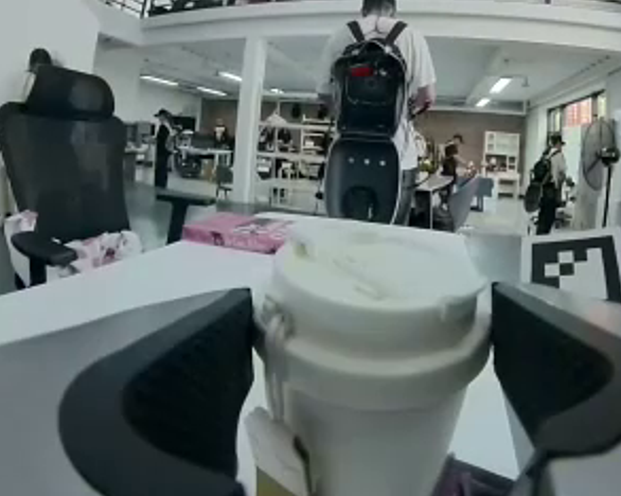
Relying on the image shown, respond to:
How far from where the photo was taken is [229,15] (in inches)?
146.06

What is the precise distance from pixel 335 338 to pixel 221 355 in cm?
3.0

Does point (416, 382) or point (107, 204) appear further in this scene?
point (107, 204)

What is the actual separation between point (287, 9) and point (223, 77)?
246.1cm

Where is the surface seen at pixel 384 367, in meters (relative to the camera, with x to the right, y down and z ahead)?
(0.018, 0.031, 0.083)

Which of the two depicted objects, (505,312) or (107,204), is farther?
(107,204)

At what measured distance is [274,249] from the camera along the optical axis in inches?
26.55

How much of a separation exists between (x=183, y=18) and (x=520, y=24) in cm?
479.9

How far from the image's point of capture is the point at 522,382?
7.5cm

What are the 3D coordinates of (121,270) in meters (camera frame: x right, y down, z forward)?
(-0.316, 0.051, 0.540)

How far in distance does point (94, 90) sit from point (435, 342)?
4.529 feet

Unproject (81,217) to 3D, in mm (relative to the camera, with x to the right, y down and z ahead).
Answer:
(-793, -57, 1049)

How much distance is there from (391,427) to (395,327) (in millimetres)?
43

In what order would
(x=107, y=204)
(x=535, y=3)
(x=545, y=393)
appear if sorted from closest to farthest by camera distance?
(x=545, y=393), (x=107, y=204), (x=535, y=3)

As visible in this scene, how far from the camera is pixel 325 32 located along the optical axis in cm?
339.7

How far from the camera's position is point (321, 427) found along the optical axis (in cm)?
10.8

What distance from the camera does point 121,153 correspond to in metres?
1.188

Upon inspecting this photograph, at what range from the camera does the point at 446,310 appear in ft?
0.264

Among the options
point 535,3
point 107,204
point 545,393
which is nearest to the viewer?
point 545,393

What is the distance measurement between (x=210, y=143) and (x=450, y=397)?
6469 mm

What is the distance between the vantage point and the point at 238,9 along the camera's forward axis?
363.4cm

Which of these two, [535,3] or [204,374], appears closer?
[204,374]

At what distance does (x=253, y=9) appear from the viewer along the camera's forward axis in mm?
3564
